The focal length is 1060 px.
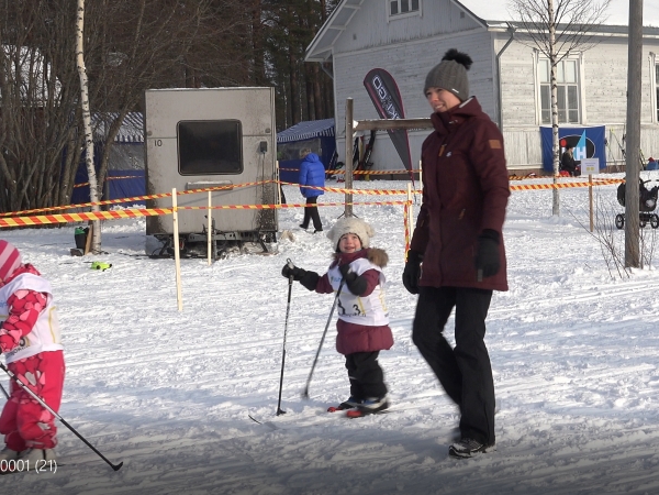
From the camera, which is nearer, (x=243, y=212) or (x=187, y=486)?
(x=187, y=486)

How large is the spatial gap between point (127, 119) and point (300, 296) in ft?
54.7

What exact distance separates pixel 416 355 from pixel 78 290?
6.39m

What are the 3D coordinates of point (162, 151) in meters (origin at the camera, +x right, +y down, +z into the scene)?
(-2.65, -1.52, 16.69)

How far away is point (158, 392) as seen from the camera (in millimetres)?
6887

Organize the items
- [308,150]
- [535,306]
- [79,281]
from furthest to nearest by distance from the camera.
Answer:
[308,150] > [79,281] > [535,306]

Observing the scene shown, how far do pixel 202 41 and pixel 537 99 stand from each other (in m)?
13.1

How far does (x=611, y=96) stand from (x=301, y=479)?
101 feet

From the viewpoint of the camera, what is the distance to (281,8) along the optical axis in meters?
49.3

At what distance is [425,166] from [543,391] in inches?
78.4

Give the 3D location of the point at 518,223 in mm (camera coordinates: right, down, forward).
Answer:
(3778, -471, 21119)

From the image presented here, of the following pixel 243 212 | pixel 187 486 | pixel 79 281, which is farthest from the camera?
pixel 243 212

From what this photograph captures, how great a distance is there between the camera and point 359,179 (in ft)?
116

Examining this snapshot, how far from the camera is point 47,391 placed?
16.8ft

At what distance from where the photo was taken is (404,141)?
32.8 meters

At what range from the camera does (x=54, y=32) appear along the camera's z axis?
862 inches

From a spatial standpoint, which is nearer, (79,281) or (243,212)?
(79,281)

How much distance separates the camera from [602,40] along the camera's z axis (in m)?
32.6

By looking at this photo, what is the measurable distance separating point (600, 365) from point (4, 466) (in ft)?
12.9

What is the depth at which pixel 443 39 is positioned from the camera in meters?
33.0

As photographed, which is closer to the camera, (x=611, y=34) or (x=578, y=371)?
(x=578, y=371)

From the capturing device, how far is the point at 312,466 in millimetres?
4816

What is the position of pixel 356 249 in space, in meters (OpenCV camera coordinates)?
(0.15, 0.01, 5.99)
